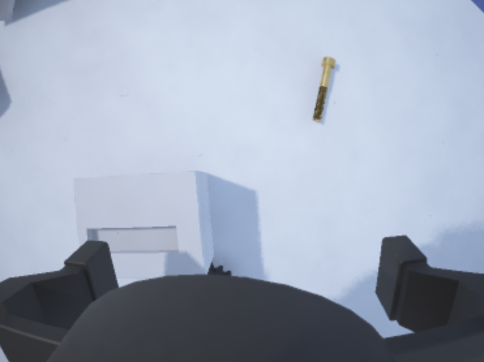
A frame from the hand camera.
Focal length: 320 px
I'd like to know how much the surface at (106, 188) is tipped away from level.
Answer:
approx. 0°
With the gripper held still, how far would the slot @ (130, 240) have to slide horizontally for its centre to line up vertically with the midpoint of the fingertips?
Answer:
approx. 55mm
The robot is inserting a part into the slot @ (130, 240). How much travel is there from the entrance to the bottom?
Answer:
approx. 6mm
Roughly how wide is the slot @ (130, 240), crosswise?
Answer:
approx. 13mm
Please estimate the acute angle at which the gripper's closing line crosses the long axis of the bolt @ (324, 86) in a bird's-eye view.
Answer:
approx. 75°
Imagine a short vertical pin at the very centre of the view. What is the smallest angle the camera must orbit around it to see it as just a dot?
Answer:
approx. 0°
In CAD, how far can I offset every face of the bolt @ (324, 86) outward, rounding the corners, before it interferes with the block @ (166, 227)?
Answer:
approx. 74mm
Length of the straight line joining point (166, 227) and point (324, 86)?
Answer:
approx. 128mm
